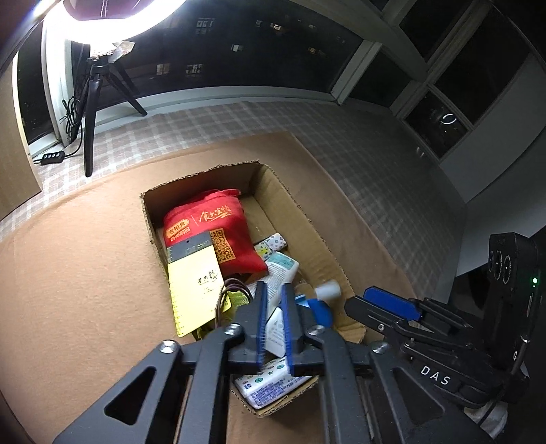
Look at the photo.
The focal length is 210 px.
Q1. I want to know how far the surface at (272, 331) is from the surface at (343, 147).
A1. 51.4 centimeters

Q2. The surface at (133, 287) — depth?
A2. 20.6 centimeters

Q3. From where the camera stands, is the surface at (343, 147) or the surface at (272, 331) closer?
A3. The surface at (272, 331)

Q4. how far is it the surface at (136, 272) to the surface at (133, 287)
A4. 2.0 centimeters

